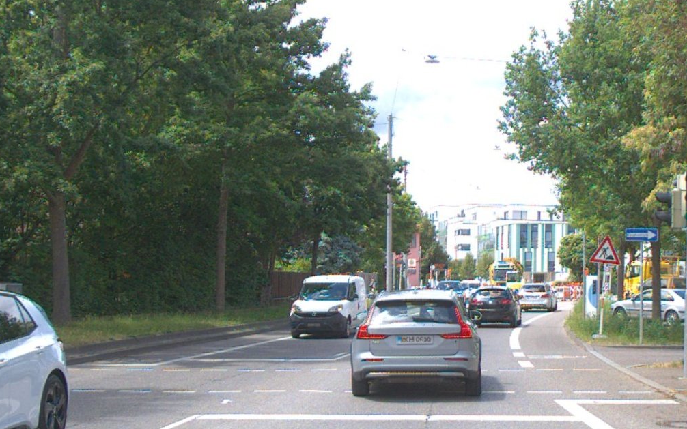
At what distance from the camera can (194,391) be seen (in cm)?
1668

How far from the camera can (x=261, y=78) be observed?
37924mm

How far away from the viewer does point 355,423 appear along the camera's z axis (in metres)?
12.4

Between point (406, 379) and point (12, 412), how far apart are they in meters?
6.29

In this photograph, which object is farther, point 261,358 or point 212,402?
point 261,358

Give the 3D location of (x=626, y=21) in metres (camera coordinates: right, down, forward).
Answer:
(4.07, -2.65, 15.83)

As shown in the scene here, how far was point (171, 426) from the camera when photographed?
1235 cm

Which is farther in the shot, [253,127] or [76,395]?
[253,127]

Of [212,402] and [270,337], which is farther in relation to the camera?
[270,337]

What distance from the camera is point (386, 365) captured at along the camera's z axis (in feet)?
47.9

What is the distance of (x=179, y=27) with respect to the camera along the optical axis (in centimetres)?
2377

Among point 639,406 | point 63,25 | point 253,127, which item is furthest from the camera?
point 253,127

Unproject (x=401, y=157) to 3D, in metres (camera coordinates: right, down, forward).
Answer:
(2.71, -2.49, 50.87)

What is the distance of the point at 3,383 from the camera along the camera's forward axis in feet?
31.9

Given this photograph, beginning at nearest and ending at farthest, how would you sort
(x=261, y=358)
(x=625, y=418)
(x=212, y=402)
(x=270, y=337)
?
(x=625, y=418)
(x=212, y=402)
(x=261, y=358)
(x=270, y=337)

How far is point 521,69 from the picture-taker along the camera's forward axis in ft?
101

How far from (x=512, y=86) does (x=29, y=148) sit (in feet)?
43.4

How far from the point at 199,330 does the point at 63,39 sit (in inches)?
332

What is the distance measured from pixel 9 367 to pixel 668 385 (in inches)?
405

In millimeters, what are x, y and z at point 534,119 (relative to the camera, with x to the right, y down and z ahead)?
(5183, -2457, 29884)

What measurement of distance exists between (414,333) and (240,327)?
68.8 feet

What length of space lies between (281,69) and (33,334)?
88.3ft

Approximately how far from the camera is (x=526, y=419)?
12686 mm
